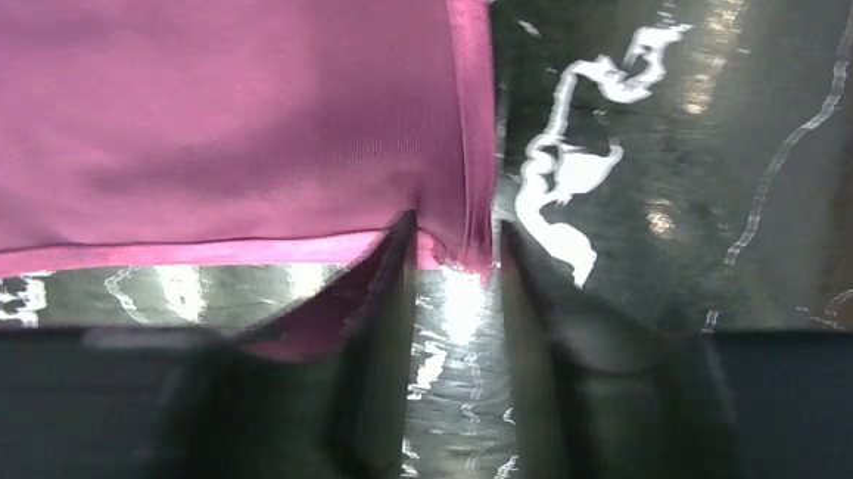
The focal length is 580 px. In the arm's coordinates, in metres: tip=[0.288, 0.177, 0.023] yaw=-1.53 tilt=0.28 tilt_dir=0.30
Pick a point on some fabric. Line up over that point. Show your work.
Fabric: pixel (239, 62)
Going straight down, the gripper lands at: (457, 220)
Error right in the image ≈ -0.052 m
Error up in the image ≈ 0.042 m
Image right, in the arm's axes = (cos(yaw), sin(yaw)) = (cos(-1.53), sin(-1.53)) = (0.041, -0.999)
Image up, in the arm's axes = (-sin(yaw), cos(yaw)) = (0.999, 0.041)
Move = error right × image right + error up × image up = -0.052 × (0.041, -0.999) + 0.042 × (0.999, 0.041) = (0.040, 0.054) m
New position = tip + move = (0.288, 0.177) + (0.040, 0.054) = (0.328, 0.231) m
Length of the move = √(0.040² + 0.054²) = 0.067 m
Lined up before moving (within 0.02 m)? 0.067 ≥ 0.02, so no
